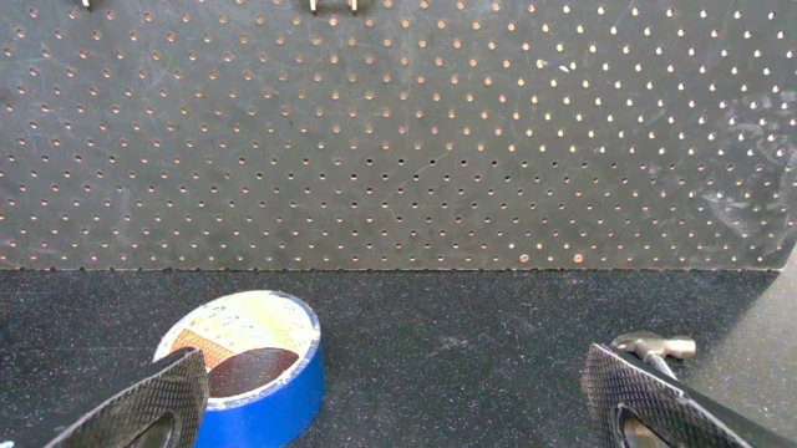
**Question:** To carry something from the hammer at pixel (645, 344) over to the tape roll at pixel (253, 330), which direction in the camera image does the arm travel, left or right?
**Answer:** left

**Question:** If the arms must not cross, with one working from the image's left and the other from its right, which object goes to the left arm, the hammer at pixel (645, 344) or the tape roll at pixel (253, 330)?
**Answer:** the tape roll

